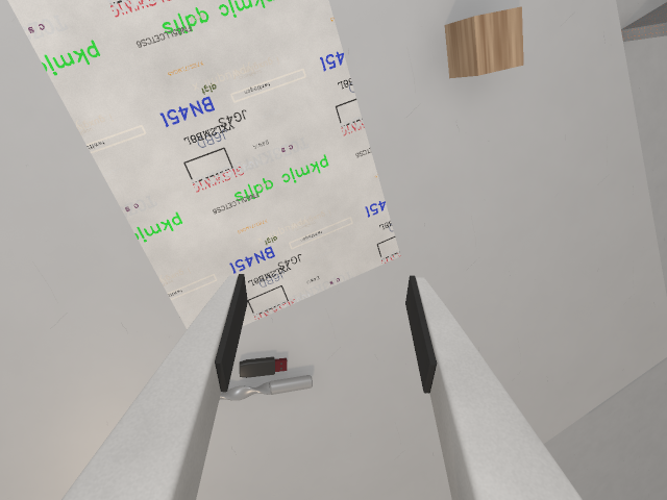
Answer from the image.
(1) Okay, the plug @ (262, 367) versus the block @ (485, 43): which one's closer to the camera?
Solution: the block
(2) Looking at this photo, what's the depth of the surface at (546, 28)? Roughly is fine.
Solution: about 16 in
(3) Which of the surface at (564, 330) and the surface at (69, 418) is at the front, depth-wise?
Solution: the surface at (69, 418)
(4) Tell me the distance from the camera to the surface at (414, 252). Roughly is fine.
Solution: about 17 in
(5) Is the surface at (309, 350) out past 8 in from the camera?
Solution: yep
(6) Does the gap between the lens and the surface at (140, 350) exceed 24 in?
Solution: nope
